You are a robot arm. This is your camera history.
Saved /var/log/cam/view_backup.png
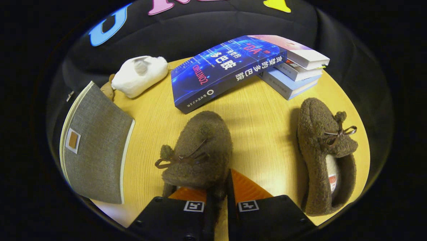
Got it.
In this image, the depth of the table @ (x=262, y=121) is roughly 8.1 inches.
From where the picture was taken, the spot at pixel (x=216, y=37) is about 16.3 inches away.
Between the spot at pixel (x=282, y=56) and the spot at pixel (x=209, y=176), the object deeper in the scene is the spot at pixel (x=282, y=56).
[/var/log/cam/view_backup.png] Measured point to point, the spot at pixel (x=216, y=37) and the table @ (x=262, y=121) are 19.3 inches apart.
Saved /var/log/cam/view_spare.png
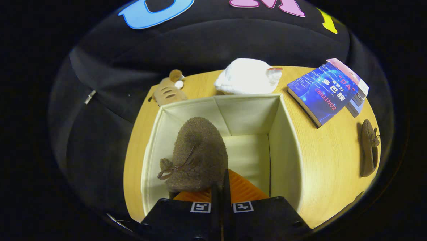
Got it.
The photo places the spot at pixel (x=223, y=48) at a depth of 16.8 inches.
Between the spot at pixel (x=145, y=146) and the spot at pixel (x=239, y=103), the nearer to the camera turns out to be the spot at pixel (x=239, y=103).
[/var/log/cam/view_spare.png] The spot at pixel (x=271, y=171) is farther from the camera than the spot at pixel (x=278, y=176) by 1.9 inches.
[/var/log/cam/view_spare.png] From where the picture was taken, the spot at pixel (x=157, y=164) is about 6.9 inches away.
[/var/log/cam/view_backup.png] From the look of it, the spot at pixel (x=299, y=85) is 8.0 inches from the camera.
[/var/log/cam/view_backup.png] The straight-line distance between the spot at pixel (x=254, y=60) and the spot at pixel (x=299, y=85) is 4.8 inches.
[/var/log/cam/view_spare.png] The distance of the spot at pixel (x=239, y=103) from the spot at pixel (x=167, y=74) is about 21.1 inches.
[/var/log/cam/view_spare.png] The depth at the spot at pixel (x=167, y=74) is 22.2 inches.
